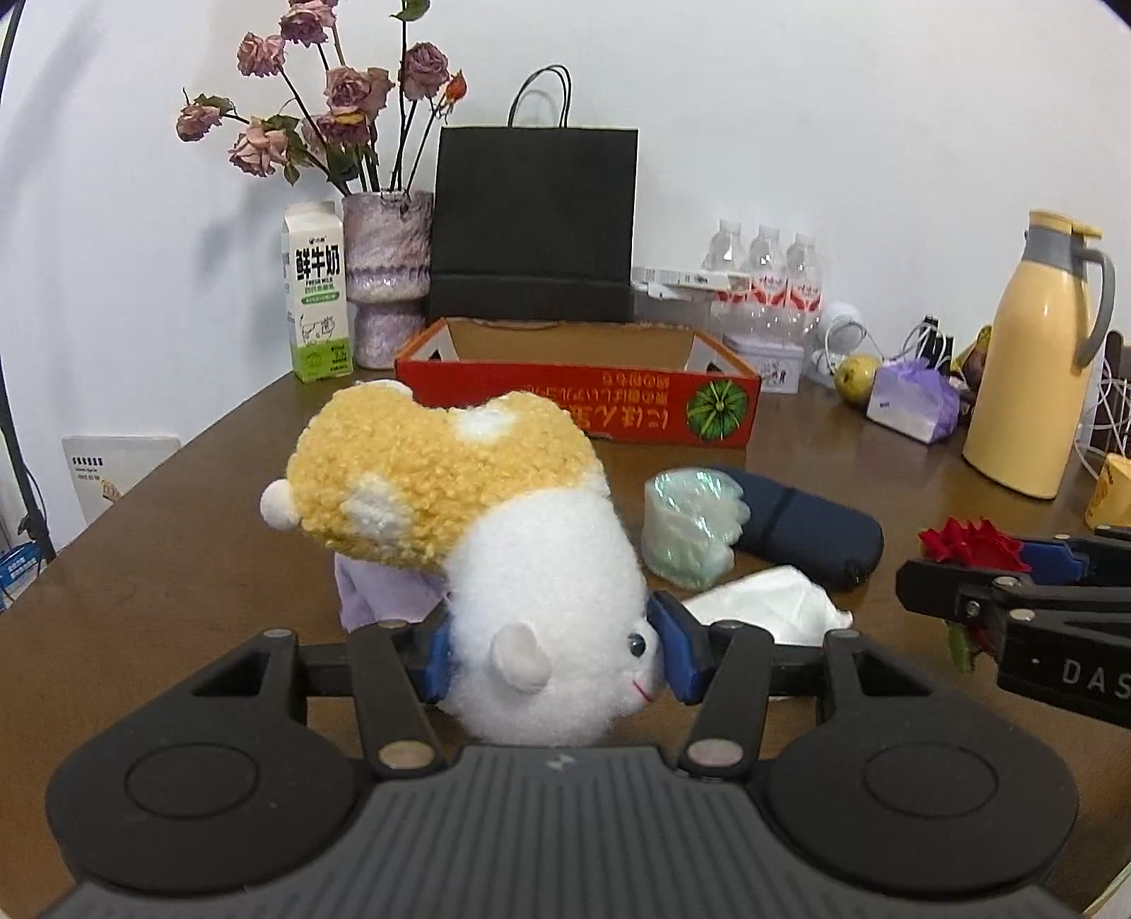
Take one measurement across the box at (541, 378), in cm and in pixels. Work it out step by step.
True span ≈ 32.0 cm
Edges: (396, 371), (759, 390)
Span in pixels = √((759 - 396)² + (390 - 371)²) = 363 px
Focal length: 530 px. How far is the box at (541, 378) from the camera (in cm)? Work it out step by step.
Distance = focal length · true span / span in pixels = 530 · 32.0 / 363 = 46.7 cm
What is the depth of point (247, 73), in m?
0.422
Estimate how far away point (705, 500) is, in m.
0.277
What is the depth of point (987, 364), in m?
0.450
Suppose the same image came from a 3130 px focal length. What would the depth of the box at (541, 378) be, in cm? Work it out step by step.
Distance = focal length · true span / span in pixels = 3130 · 32.0 / 363 = 275.9 cm
